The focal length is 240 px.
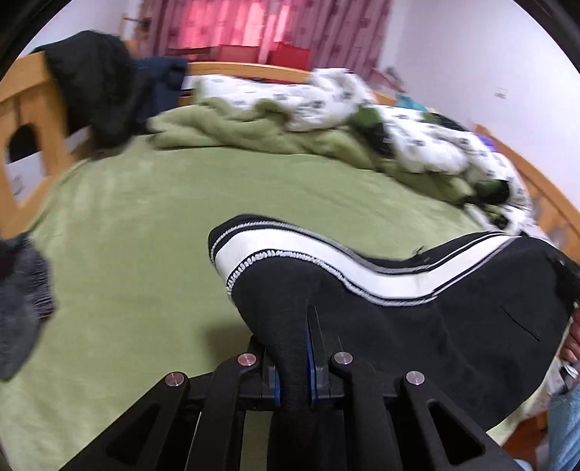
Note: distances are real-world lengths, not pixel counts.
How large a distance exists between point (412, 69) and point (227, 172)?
2.313 meters

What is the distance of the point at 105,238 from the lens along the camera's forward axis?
1.042 feet

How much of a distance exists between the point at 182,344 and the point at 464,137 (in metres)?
0.940

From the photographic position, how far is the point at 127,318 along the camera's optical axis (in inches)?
9.19

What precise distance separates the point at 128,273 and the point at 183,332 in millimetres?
133

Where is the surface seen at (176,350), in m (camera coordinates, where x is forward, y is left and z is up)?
(0.223, 0.131, -0.128)

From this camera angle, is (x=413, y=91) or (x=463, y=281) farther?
(x=413, y=91)

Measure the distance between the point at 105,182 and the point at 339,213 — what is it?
1.837 feet

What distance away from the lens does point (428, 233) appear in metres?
0.532

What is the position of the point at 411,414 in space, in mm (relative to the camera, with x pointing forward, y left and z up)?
(46, -35, -50)

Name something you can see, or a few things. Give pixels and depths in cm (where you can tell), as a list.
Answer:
- black pants (429, 331)
- grey garment (17, 300)
- green bed (143, 236): 34.3 cm

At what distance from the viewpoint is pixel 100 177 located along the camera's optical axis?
0.443m

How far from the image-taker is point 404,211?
23.07 inches

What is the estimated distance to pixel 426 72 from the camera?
1.535 meters

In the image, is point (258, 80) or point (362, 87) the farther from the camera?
point (258, 80)

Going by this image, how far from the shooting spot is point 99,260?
28.3cm

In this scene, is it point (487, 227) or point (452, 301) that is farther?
point (487, 227)

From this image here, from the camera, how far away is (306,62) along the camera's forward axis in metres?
1.661
